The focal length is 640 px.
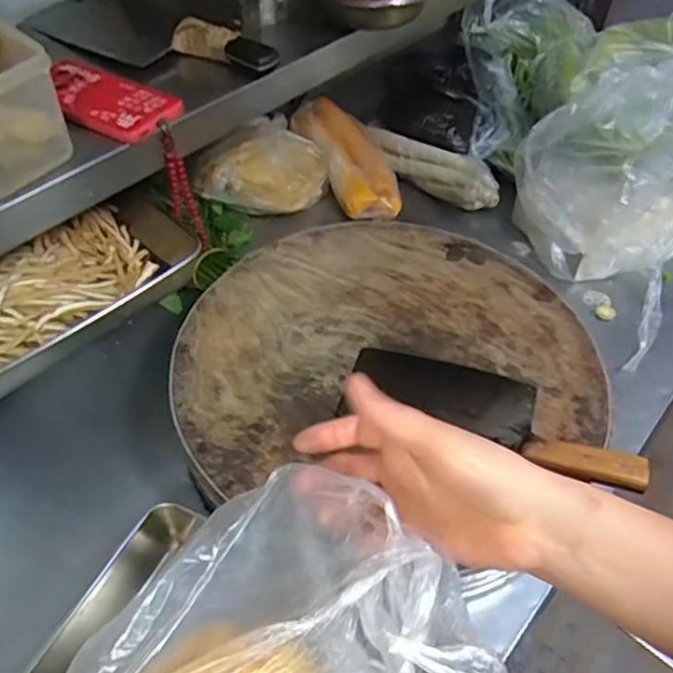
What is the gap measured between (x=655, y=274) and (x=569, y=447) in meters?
0.376

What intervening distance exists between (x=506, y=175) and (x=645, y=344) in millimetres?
363

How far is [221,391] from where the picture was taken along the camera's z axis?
0.659 meters

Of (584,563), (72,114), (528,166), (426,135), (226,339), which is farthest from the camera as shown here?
(426,135)

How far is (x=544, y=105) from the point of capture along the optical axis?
97.6 cm

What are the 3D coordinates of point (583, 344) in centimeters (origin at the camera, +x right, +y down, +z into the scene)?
(27.8, 0.9, 71.7)

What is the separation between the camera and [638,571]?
32.6cm

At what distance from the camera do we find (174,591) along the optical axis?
0.339 metres

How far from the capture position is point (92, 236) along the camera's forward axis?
685 mm

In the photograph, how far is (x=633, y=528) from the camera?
1.080 feet

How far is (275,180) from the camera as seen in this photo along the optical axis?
91.6 centimetres

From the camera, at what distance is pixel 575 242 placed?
0.851 m

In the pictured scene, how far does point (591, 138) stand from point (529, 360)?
0.316m

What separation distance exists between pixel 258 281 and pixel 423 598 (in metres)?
0.524

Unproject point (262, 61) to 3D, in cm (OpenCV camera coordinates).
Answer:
(-7.5, -28.0, 64.7)

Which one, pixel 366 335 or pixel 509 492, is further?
pixel 366 335

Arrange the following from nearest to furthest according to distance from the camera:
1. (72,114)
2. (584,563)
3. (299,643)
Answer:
(299,643) → (584,563) → (72,114)

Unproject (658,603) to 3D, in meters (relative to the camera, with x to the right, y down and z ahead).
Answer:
(0.164, 0.136, 0.325)

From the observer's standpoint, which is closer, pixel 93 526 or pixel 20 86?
pixel 20 86

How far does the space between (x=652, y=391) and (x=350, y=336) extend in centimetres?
38.2

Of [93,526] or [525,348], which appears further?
[525,348]

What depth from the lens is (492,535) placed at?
0.344 meters

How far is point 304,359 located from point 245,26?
1.183ft
